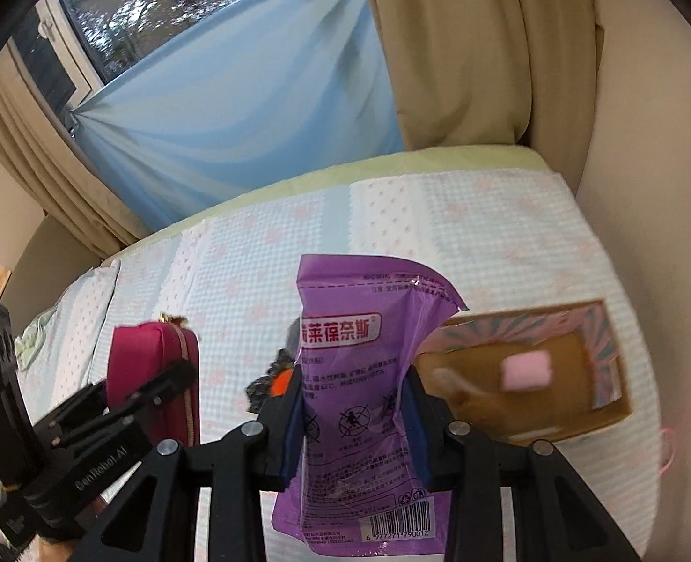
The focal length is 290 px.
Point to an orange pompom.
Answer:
(282, 383)

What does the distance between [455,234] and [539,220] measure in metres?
0.182

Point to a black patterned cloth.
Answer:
(261,391)

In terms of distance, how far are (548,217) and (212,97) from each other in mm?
978

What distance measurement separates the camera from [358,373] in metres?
0.100

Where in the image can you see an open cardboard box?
(605, 405)

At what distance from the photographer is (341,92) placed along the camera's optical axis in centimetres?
74.1

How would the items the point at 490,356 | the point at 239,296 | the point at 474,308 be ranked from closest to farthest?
the point at 490,356, the point at 474,308, the point at 239,296

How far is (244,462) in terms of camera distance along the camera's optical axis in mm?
61

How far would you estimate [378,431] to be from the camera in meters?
0.102

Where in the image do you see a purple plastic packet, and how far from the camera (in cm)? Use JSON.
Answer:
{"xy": [357, 403], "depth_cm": 10.0}

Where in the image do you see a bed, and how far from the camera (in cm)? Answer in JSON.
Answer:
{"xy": [493, 225], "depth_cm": 49.4}

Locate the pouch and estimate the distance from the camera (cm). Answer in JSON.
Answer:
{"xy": [137, 353], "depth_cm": 13.9}

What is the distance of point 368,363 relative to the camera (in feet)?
0.329

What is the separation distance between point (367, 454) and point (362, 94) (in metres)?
0.907

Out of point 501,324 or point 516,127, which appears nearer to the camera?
point 501,324

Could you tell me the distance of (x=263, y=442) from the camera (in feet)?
0.236

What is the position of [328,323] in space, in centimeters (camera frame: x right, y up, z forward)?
(-0.6, -1.4, 9.8)

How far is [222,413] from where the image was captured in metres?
0.451

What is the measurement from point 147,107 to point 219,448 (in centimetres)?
111.5

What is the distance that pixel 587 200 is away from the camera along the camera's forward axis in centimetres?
58.2

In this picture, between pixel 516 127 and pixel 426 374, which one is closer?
pixel 426 374

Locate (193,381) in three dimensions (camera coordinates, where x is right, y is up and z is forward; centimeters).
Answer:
(-9.3, -5.9, 15.1)
